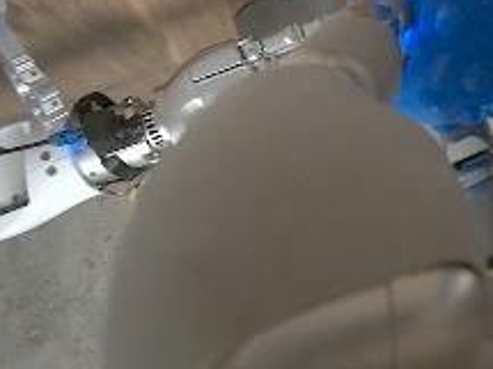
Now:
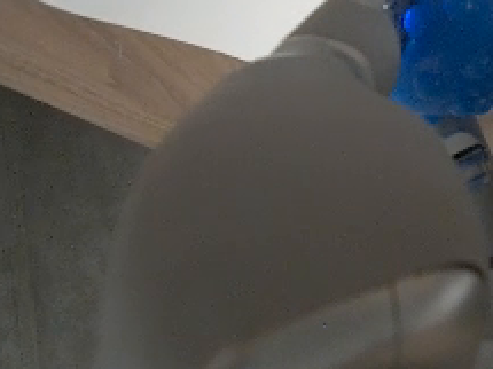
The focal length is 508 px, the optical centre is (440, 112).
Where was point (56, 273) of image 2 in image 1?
out of view
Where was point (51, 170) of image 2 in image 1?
out of view
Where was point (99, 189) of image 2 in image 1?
out of view
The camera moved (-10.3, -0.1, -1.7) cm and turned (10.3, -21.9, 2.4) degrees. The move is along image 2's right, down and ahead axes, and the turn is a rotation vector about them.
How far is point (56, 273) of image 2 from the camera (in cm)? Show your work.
Match in image 1: out of view, so can't triangulate
Depth by eye ≈ 101.0 cm
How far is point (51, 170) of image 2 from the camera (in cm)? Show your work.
Match in image 1: out of view, so can't triangulate
Depth by eye ≈ 106.6 cm
